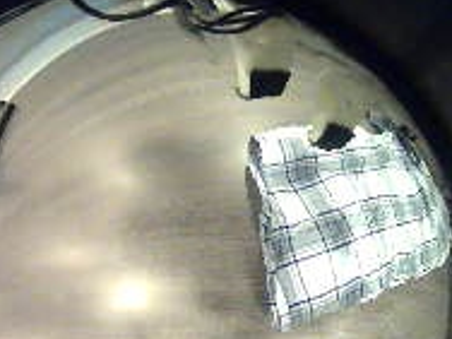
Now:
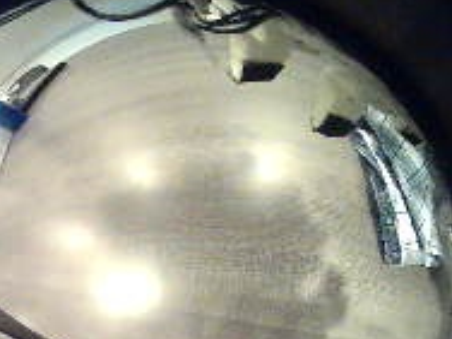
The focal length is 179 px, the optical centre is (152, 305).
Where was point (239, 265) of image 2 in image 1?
out of view
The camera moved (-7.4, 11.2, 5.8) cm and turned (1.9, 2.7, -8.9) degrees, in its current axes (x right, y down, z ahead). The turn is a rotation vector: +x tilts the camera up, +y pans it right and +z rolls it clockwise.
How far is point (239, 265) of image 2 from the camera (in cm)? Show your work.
Match in image 1: out of view, so can't triangulate
Depth ≈ 16.1 cm
